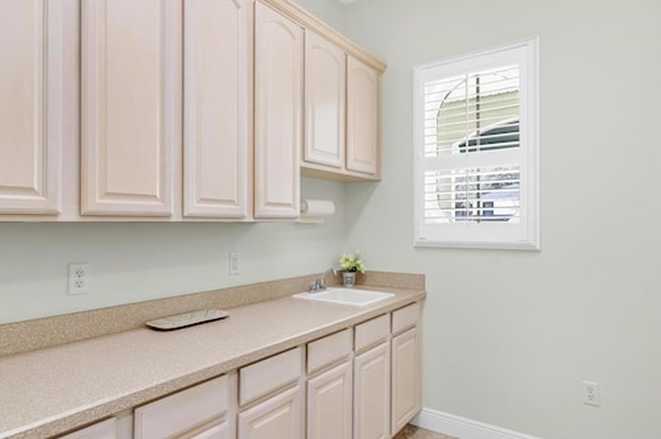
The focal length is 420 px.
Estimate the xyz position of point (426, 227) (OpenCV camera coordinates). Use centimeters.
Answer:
(64, 5, 281)

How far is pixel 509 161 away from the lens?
8.27 ft

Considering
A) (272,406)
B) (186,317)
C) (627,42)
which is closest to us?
(272,406)

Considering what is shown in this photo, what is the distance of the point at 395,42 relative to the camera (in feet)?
9.83

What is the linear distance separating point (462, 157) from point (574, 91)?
2.22ft

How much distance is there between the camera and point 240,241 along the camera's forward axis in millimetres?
2306

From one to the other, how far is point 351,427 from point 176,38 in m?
1.90

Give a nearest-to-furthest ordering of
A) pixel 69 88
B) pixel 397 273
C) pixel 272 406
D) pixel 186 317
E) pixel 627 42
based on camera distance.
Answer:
pixel 69 88 < pixel 272 406 < pixel 186 317 < pixel 627 42 < pixel 397 273

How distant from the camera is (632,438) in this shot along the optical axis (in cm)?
216

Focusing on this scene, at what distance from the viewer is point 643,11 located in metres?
2.17

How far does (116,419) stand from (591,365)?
2.32 m

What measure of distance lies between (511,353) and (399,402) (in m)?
0.73

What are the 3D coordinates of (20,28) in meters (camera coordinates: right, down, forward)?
(-0.88, -0.54, 1.21)

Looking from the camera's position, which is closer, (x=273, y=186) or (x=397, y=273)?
(x=273, y=186)

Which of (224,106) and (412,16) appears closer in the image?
(224,106)

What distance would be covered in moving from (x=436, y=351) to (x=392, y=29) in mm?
2229

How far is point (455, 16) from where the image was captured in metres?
2.75

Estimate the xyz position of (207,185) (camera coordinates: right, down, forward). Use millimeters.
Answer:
(-507, -141, 1739)

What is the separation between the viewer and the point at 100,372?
1.21m

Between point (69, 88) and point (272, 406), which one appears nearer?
point (69, 88)

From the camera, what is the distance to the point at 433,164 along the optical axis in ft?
9.20

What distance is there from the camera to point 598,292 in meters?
2.26

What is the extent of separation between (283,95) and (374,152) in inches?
37.8
